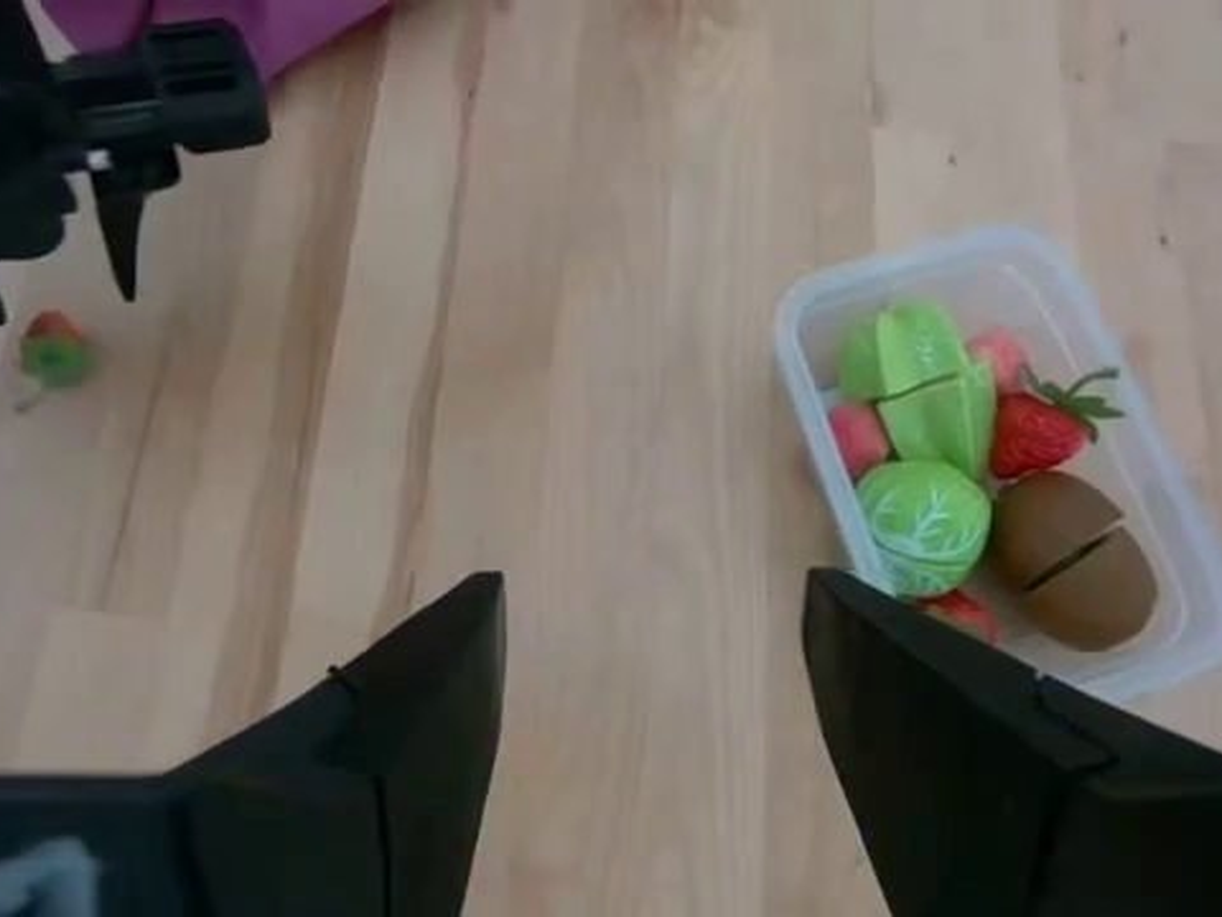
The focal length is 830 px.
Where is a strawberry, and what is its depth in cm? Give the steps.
Position in the image: (856, 424)
Opposite edges: (848, 406), (873, 468)
Size in the image = √((873 − 848)² + (468 − 406)²) = 67 px
Actual size ≈ 2.5 cm
Distance = focal length × actual size ÷ size in the image = 830 × 2.5 ÷ 67 = 31.0 cm
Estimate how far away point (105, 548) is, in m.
0.33
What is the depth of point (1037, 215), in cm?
37.6
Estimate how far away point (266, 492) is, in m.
0.33
